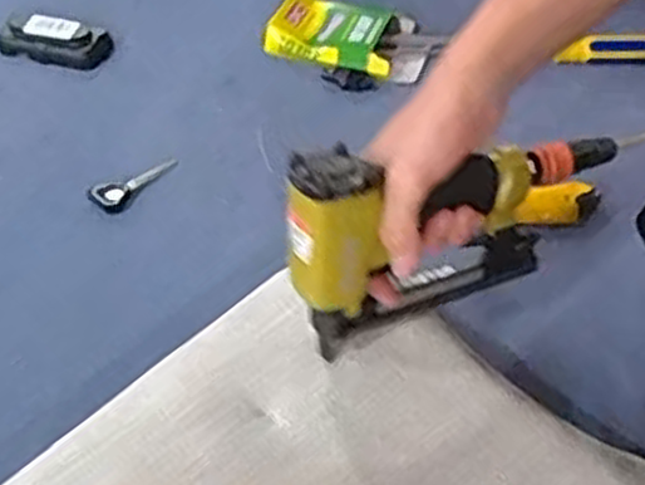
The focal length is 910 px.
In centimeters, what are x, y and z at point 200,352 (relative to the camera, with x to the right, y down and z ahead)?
(-8.2, 7.4, 62.1)

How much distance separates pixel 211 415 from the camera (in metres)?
0.58

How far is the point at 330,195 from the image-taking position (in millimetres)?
520

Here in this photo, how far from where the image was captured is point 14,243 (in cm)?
76.3

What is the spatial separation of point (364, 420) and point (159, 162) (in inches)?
13.90

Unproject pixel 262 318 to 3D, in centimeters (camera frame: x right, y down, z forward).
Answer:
(-4.1, 5.3, 63.7)

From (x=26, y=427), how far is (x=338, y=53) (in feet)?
1.51

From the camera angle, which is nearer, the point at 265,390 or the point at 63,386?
the point at 265,390

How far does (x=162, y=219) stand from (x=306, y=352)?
229 millimetres

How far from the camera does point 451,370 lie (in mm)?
590

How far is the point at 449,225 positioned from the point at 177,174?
1.060 ft

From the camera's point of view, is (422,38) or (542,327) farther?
(422,38)

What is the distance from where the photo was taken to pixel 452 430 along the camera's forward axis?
55.8cm

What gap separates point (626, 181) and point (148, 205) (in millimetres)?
408

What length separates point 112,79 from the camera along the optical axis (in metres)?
0.91

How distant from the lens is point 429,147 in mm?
534

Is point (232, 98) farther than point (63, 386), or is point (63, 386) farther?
point (232, 98)

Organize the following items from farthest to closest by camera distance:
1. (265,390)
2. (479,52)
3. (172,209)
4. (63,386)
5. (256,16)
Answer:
(256,16), (172,209), (63,386), (265,390), (479,52)

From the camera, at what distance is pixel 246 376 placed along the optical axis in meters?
0.60

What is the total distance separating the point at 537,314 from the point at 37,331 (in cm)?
38.0

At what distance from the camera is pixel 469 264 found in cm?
63.8

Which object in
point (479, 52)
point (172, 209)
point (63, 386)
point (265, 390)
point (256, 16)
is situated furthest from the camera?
point (256, 16)

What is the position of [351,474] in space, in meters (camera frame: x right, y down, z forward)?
(0.018, 0.138, 0.543)
